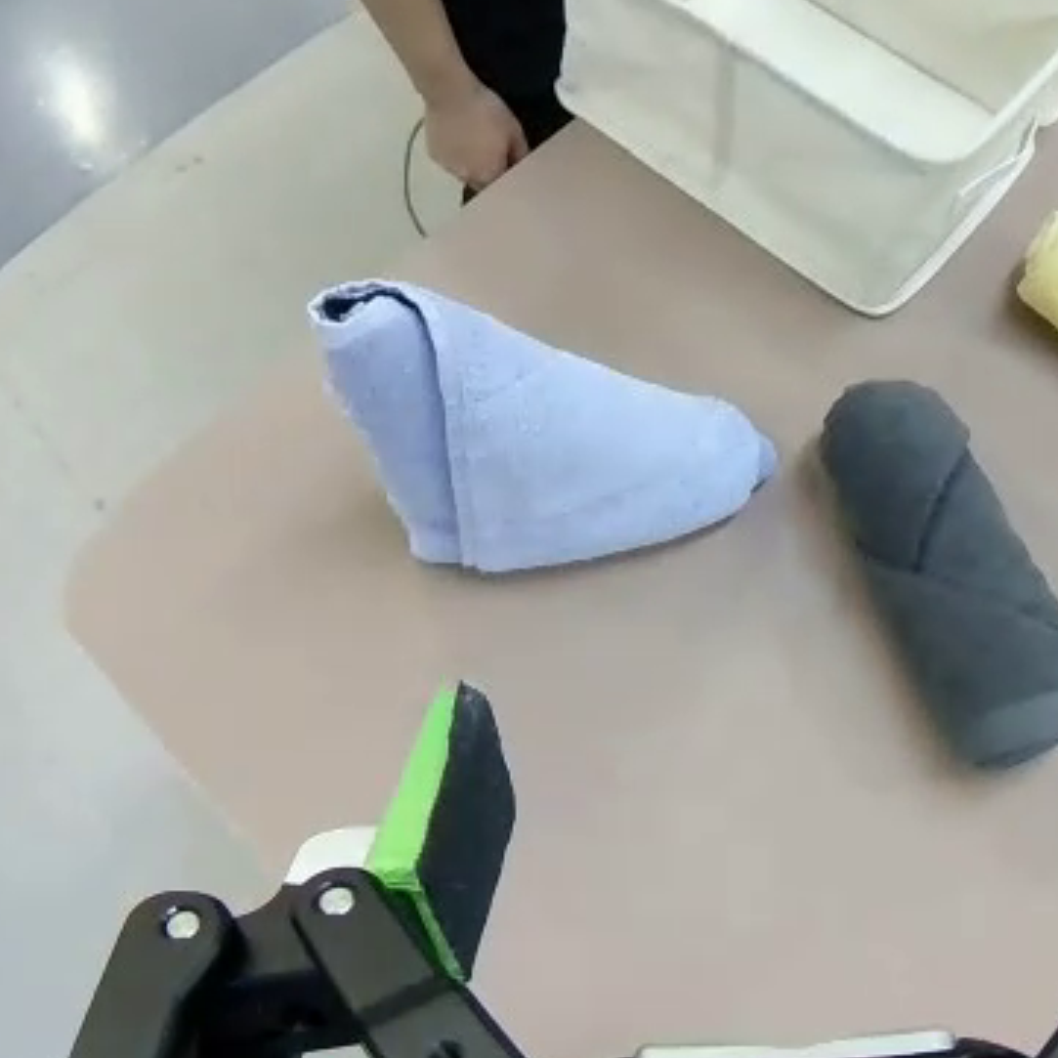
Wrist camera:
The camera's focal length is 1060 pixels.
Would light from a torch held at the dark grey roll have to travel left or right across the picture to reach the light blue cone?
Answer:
left
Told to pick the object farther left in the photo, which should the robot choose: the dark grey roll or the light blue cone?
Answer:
the light blue cone
